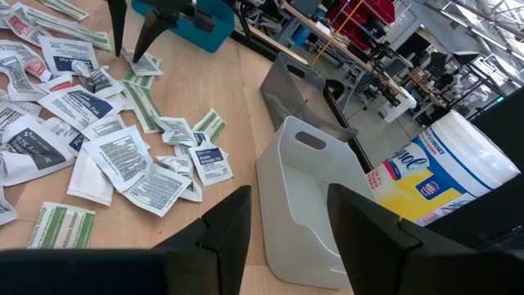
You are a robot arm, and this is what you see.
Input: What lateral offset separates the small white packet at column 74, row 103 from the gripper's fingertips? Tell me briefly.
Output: 19.5 cm left, roughly.
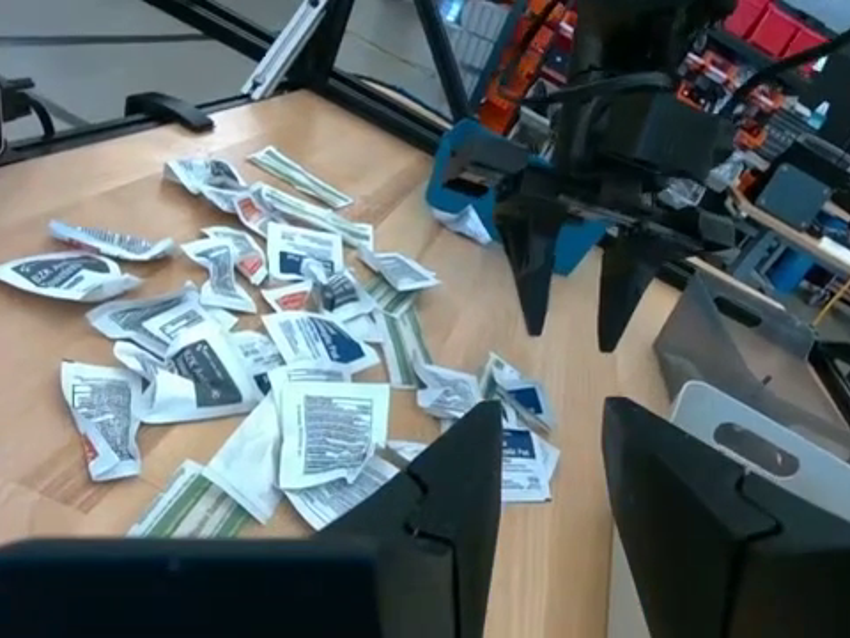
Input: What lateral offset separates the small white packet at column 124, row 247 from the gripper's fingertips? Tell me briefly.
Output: 21.8 cm left, roughly.
